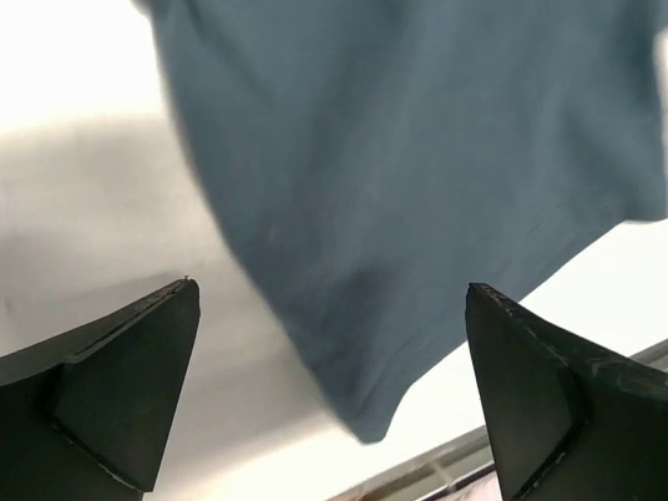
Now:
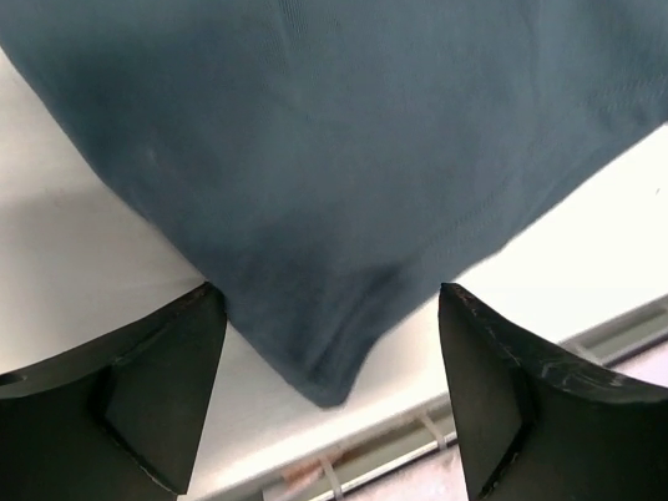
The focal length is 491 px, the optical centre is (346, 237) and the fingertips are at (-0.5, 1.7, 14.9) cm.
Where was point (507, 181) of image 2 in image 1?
[511, 260]
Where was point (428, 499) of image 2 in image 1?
out of view
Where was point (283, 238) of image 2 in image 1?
[352, 295]
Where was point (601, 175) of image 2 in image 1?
[577, 259]
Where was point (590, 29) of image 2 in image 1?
[568, 155]
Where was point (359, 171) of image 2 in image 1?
[409, 248]
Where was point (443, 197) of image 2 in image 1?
[465, 271]
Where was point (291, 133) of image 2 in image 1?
[366, 220]
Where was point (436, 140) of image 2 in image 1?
[463, 228]
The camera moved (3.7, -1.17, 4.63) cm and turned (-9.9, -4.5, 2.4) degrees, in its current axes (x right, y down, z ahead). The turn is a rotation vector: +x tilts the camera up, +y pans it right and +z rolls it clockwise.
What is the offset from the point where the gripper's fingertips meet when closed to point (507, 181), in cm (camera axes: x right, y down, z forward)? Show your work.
Same point in image 1: (511, 260)
Lens distortion: small
Without the rotation = (511, 260) rotated by (9.9, 4.5, -2.4) degrees = (556, 166)
Parallax in x = 556 - 507 = 49 px
Pixels from centre = 556 - 346 = 210 px
Depth = (focal length * move right - pixels from centre * move ahead) / parallax = (491 * 3.7 - 210 * 4.63) / 49 = (1816.7 - 972.3) / 49 = 844.4 / 49 = 17.2 cm
Right of the camera = (x - centre x) * depth / focal length = (507 - 346) * 17.2 / 491 = 5.6 cm
Down from the camera = (y - centre y) * depth / focal length = (181 - 237) * 17.2 / 491 = -2.0 cm
From the fingertips = (right, down, depth) - fingertips = (5.6, -2.0, 17.2) - (-0.5, 1.7, 14.9) = (6.1, -3.7, 2.3) cm
Would closing now pinch that exact spot? no
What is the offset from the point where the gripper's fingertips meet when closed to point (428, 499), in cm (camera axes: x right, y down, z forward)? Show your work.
Same point in image 1: out of view, so can't triangulate
Depth by eye: about 23.8 cm
Right of the camera = (x - centre x) * depth / focal length = (428 - 346) * 23.8 / 491 = 4.0 cm
Down from the camera = (y - centre y) * depth / focal length = (499 - 237) * 23.8 / 491 = 12.7 cm
From the fingertips = (right, down, depth) - fingertips = (4.0, 12.7, 23.8) - (-0.5, 1.7, 14.9) = (4.5, 11.0, 8.9) cm
Would closing now pinch that exact spot? no
